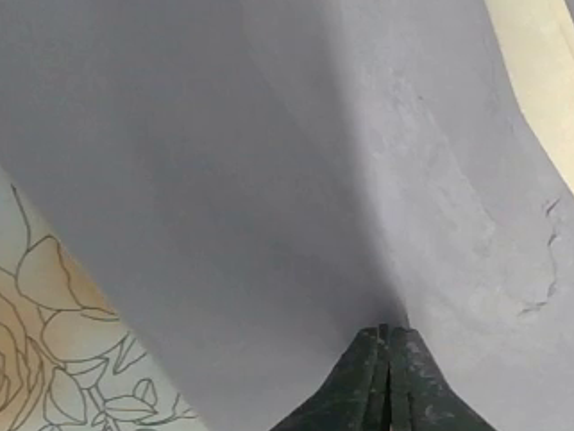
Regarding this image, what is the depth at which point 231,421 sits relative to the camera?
155 mm

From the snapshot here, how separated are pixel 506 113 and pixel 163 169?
0.204 feet

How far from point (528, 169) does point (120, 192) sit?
0.243ft

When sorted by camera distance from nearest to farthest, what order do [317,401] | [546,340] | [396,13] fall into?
[317,401] → [396,13] → [546,340]

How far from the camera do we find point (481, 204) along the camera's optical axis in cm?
14.2

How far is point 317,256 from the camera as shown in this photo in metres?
0.14

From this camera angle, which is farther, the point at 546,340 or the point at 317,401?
the point at 546,340

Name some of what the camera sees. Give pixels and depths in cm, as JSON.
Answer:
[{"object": "letter", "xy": [560, 79], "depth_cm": 13.8}, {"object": "envelope", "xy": [86, 79], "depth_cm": 13.3}]

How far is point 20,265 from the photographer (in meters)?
0.14

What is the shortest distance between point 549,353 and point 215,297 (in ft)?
0.23

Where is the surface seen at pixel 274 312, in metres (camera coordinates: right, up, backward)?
(-0.002, -0.018, -0.147)

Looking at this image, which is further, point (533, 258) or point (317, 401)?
point (533, 258)

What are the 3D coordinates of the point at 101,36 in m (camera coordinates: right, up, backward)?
(-0.029, 0.029, -0.131)

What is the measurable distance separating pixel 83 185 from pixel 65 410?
0.146 ft

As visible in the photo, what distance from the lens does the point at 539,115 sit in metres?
0.14

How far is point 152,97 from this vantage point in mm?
134

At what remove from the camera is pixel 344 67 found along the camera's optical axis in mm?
133

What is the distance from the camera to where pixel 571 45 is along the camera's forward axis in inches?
5.37
